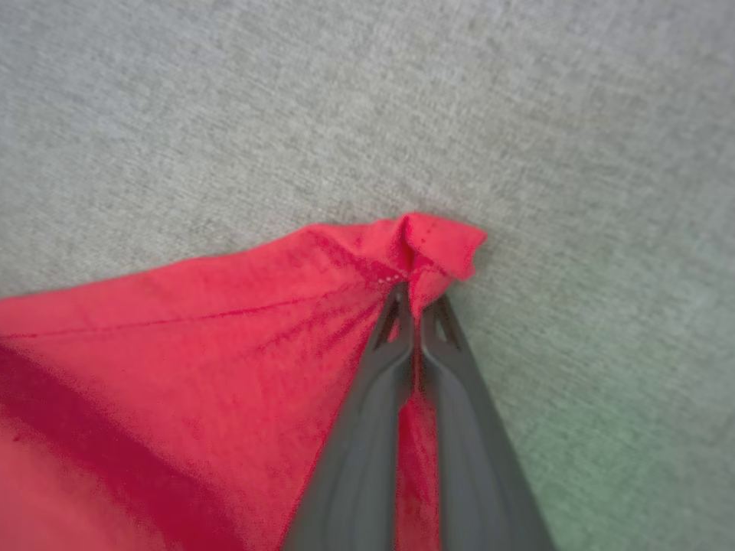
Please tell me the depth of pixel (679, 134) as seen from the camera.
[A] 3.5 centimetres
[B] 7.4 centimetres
[B] 7.4 centimetres
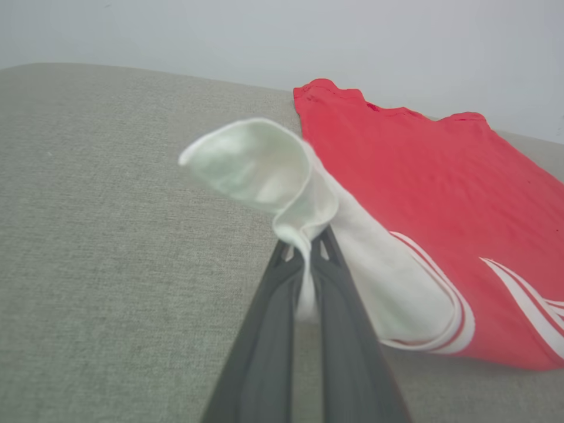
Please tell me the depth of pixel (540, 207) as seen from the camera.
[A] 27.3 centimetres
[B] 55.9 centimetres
[A] 27.3 centimetres
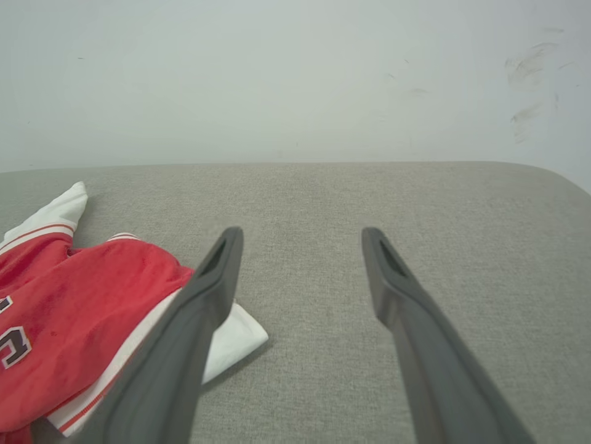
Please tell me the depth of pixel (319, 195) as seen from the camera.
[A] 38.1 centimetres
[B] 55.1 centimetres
[A] 38.1 centimetres
